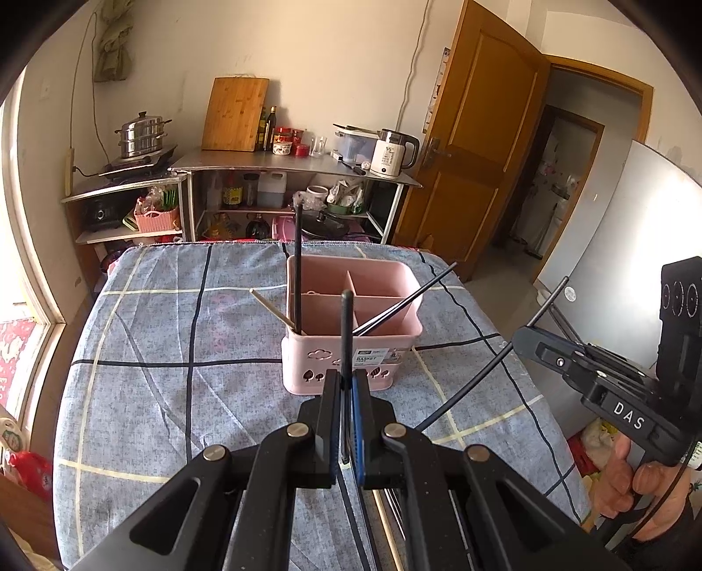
Tell me whether the spot at (475, 136) is closer to the camera than the spot at (152, 282).
Answer: nope
Roughly how much farther back than the spot at (316, 197) is the spot at (530, 269) (meters)? Reply in plain English.
Answer: That's about 1.363 m.
Along the viewing direction, how far away is the spot at (297, 120) (meters)? Reply in plain English.
Answer: 1.249 m from the camera.
Estimate the distance that separates the spot at (297, 120) and the spot at (534, 441). Report lengths in meters. Reply in plain English.
Answer: That's roughly 1.690 m.
Which sits in front relative to the camera, the spot at (534, 441) or the spot at (400, 146)? Reply in plain English.
Answer: The spot at (534, 441) sits closer.
Kindly provide the distance between the spot at (152, 282) and the spot at (400, 146). Report lengths in meters. Reply in plain English.
Answer: 1.162 m
